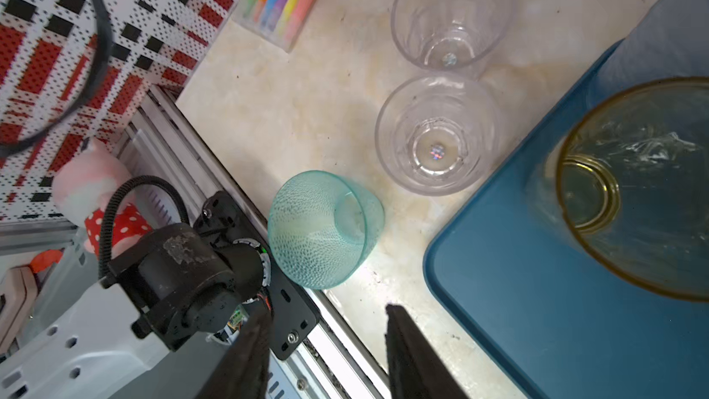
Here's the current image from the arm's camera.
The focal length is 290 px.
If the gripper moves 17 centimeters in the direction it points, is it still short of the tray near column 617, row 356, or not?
Nope.
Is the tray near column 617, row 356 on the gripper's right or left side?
Right.
